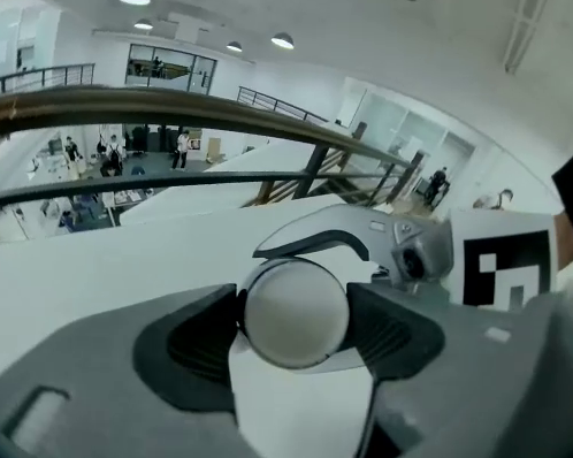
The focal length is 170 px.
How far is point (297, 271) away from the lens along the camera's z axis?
90 mm

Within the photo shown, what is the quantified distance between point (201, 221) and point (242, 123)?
28.9 cm

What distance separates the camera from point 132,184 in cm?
37.0

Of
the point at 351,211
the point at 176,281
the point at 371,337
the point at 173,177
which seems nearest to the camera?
the point at 371,337

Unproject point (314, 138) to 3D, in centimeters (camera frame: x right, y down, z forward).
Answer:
(11.5, -36.8, 64.2)

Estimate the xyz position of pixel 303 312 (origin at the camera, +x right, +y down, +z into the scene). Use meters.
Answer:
(0.008, 0.041, 0.083)

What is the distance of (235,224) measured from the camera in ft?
1.509

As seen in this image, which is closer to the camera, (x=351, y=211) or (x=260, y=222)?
(x=351, y=211)

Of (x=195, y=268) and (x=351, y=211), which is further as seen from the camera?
(x=195, y=268)

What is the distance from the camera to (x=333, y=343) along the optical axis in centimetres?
8.1

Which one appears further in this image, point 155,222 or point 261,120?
point 261,120

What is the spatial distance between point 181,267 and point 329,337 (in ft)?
1.067

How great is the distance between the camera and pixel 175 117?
0.316 meters

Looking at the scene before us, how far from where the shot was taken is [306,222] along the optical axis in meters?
0.145

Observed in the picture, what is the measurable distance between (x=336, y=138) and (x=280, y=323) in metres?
0.835

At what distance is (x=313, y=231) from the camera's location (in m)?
0.141

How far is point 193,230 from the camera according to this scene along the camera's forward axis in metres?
0.389

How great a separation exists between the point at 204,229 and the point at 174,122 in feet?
0.889

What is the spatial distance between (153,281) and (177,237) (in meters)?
0.115

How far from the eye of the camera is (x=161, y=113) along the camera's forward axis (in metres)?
0.286

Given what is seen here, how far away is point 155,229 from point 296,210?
0.441 meters

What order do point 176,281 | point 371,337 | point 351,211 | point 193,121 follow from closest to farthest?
1. point 371,337
2. point 351,211
3. point 176,281
4. point 193,121

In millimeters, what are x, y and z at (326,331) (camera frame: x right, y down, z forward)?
(19, 52, 81)
